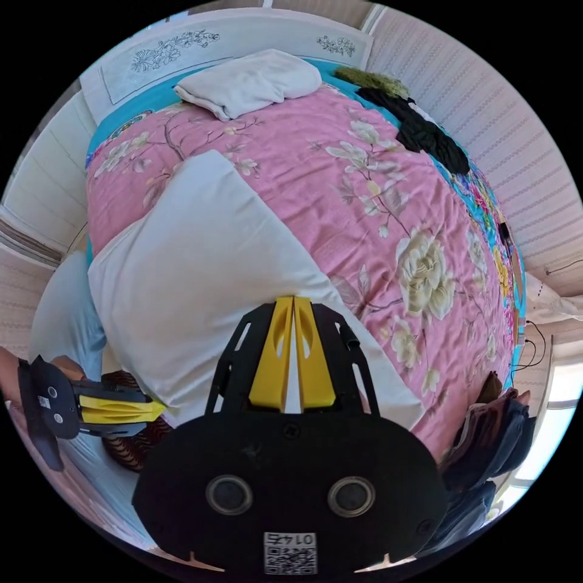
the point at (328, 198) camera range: 9 inches.
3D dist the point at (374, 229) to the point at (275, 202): 6 inches.
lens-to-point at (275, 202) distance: 8 inches.
